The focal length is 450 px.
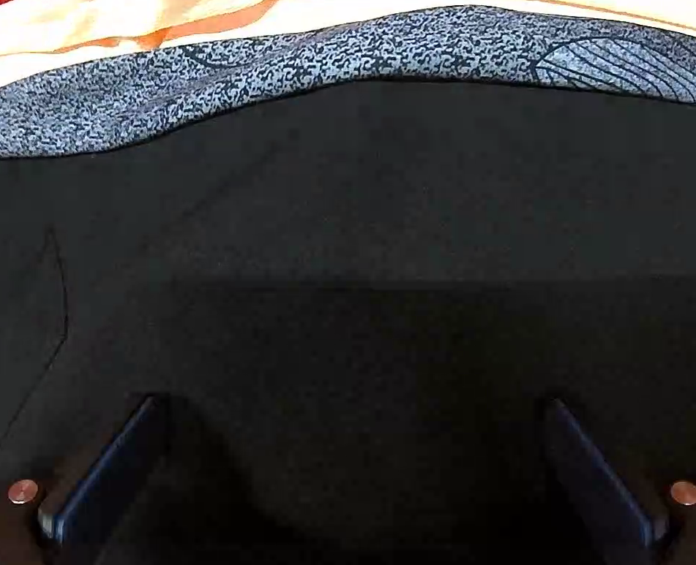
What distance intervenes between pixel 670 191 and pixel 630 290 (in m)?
0.04

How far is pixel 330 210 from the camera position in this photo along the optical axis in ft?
0.48

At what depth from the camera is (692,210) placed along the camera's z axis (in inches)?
5.18

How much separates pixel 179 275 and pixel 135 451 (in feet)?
0.22

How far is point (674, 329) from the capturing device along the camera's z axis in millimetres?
123

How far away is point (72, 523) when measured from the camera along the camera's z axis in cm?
6.7

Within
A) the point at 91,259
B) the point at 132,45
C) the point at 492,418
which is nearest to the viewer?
the point at 492,418

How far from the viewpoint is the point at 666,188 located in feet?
0.44

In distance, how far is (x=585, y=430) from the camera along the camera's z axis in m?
0.09

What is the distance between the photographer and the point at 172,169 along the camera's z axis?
0.523ft

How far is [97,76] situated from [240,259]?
0.416 feet

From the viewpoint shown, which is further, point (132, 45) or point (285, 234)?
point (132, 45)

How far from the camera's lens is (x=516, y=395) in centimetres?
12.4

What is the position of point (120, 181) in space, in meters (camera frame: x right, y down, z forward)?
(-0.091, -0.039, 0.160)

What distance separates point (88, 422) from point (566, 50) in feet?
0.76

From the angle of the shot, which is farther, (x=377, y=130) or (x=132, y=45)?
(x=132, y=45)

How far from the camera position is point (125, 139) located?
6.57 inches

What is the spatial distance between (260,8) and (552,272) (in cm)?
17.9

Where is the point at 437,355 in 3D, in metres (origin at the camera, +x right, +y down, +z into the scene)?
(0.026, 0.022, 0.130)

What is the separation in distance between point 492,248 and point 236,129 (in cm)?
10.3

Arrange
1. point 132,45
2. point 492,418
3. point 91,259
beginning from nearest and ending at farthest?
point 492,418 < point 91,259 < point 132,45

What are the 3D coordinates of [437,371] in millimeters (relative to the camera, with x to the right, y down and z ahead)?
(26, 26, 129)

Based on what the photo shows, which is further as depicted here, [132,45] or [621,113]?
[132,45]
